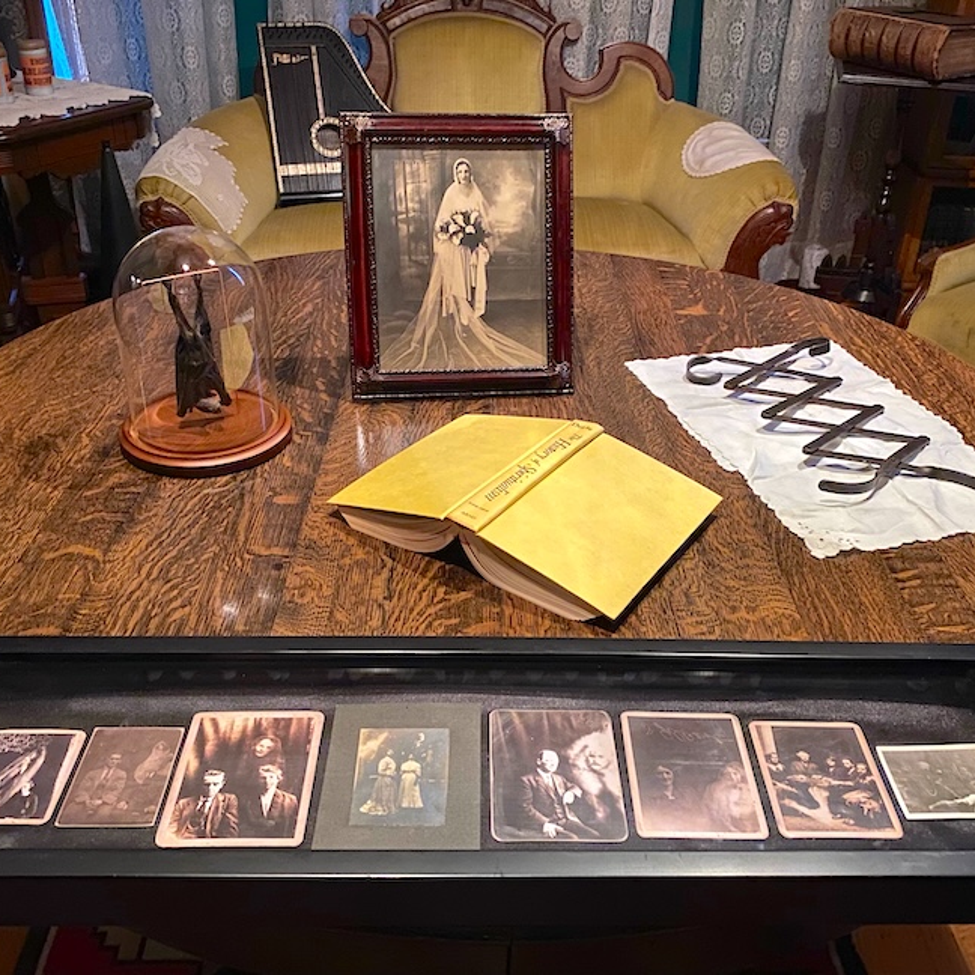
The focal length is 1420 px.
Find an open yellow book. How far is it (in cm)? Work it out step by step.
Pixel: (536, 507)
Edges: (331, 498), (692, 531)
Span in the image = √((692 − 331)² + (531 − 498)²) = 363 px
Actual span ≈ 30.9 cm
Distance = focal length × actual span / span in the image = 1420 × 30.9 / 363 = 120.9 cm
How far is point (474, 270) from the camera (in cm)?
144.1
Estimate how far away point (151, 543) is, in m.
1.21
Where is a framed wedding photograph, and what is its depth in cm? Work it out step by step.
Pixel: (459, 255)
Edges: (450, 116), (465, 393)
Span in the image = √((465 − 450)² + (393 − 116)²) = 277 px
Actual span ≈ 28.1 cm
Distance = focal length × actual span / span in the image = 1420 × 28.1 / 277 = 144.1 cm
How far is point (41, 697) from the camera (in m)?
1.00
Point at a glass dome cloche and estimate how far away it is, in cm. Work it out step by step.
Pixel: (194, 357)
Edges: (176, 227), (209, 474)
Span in the image = √((209 − 176)² + (474 − 227)²) = 249 px
Actual span ≈ 24.8 cm
Distance = focal length × actual span / span in the image = 1420 × 24.8 / 249 = 141.4 cm
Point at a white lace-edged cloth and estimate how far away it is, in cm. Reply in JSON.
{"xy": [804, 474], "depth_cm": 131.7}
